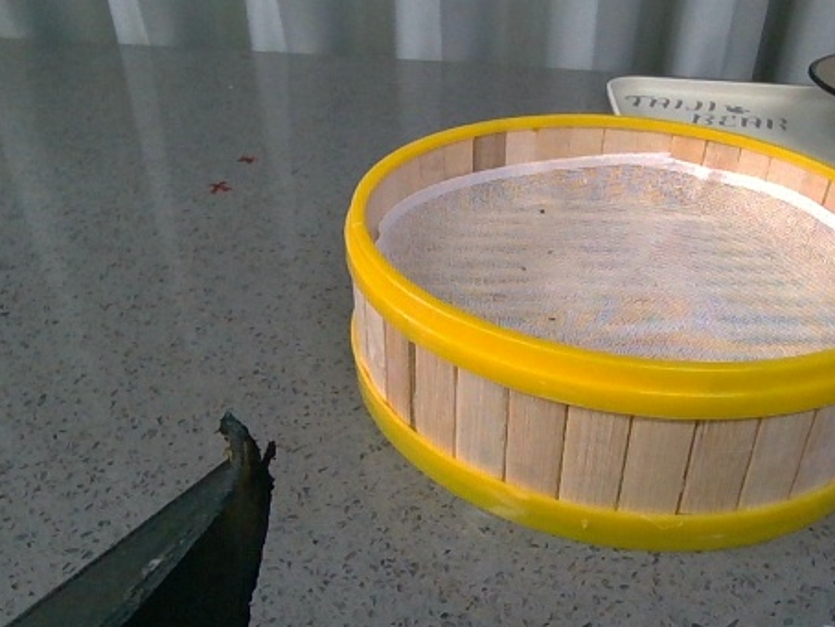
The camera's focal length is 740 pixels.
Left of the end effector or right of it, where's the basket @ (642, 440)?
right
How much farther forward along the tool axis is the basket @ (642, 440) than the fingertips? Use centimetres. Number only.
8.0
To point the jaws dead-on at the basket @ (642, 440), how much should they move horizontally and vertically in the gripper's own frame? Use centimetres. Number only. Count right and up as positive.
3.0, -6.0
